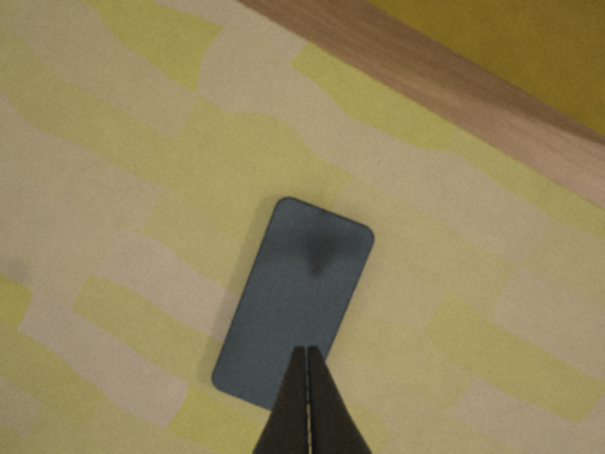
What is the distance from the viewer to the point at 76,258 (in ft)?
0.920

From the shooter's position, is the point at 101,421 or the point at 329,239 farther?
the point at 101,421

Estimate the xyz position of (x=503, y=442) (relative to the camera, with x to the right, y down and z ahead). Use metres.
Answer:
(0.152, 0.163, 0.278)

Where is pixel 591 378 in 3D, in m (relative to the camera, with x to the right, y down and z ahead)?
(0.212, 0.112, 0.270)

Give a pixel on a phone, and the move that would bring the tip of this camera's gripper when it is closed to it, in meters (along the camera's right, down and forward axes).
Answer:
(291, 297), offset (-0.010, -0.011, 0.100)

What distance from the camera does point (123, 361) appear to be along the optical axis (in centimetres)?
28.7

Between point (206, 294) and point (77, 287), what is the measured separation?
101 mm

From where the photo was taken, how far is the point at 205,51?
0.261m

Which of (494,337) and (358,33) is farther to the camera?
(358,33)

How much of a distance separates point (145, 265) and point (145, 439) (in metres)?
0.140

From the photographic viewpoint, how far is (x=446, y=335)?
10.70 inches

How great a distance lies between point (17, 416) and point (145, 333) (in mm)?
130

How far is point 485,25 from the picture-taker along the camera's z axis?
0.693 meters

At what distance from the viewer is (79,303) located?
11.17 inches

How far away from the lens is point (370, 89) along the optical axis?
0.258 meters

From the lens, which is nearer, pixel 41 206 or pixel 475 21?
pixel 41 206

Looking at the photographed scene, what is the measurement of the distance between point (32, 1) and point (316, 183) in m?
0.242

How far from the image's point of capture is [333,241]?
261 mm
